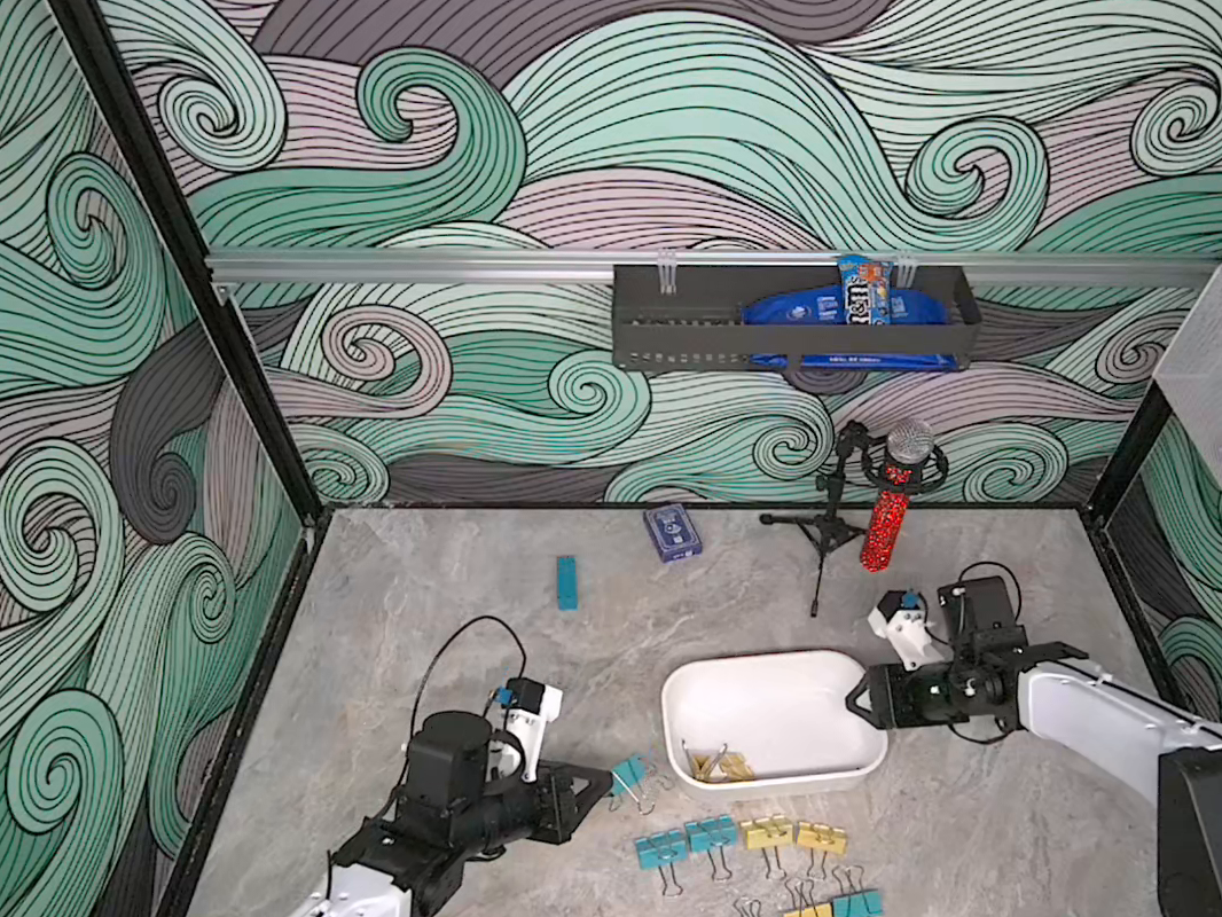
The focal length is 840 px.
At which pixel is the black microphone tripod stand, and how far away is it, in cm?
(852, 456), 102.5 cm
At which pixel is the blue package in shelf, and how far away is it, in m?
(824, 304), 0.938 m
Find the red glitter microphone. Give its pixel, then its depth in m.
(913, 440), 0.922 m
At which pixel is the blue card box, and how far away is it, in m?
(675, 535), 1.180 m
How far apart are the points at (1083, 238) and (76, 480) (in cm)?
110.3
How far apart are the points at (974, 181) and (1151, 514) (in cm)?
54.0
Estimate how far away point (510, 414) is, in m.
1.164
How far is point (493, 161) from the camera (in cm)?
90.3
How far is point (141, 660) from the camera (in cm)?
89.1
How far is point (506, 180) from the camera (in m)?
0.919
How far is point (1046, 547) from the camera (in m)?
1.195
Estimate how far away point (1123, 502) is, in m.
1.233
